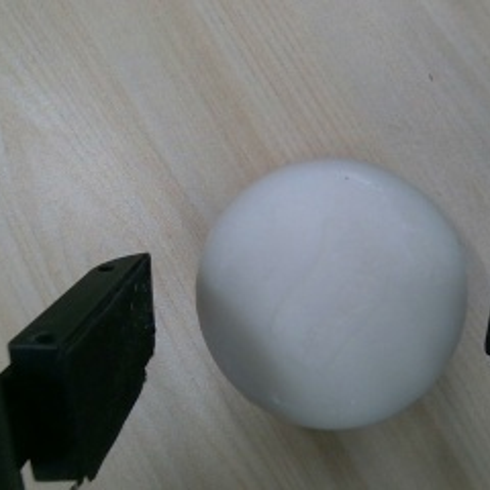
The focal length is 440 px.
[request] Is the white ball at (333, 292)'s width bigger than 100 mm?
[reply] No.
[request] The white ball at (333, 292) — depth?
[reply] Around 99 mm.
